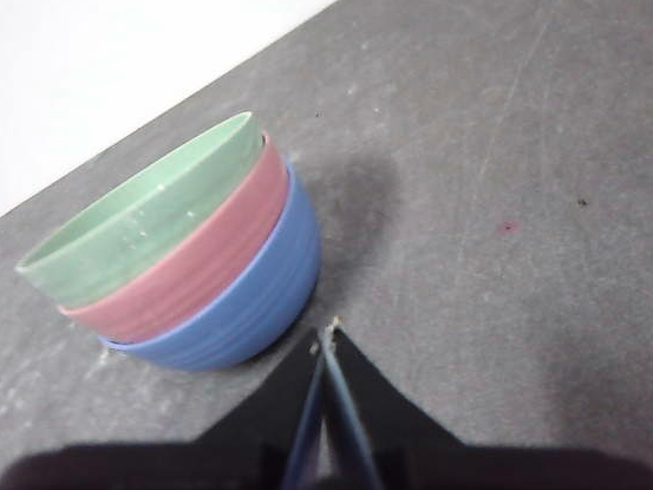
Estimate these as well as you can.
Give the depth of point <33, 6> relative to the camera. Roughly is fine. Use a full sentence. Answer: Point <33, 6> appears at a camera distance of 73 centimeters.
does the camera sit more than 100 centimeters from point <392, 145> Answer: No
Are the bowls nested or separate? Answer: The bowls are nested inside one another.
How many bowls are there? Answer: There are three bowls.
What depth would a depth sensor at the camera report for the blue bowl at <239, 312>? Roughly is fine. Use a full sentence. Answer: From the look of it, the blue bowl at <239, 312> is 26 centimeters from the camera.
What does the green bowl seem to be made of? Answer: It seems to be made of plastic.
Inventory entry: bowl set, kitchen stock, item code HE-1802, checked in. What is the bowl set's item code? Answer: HE-1802
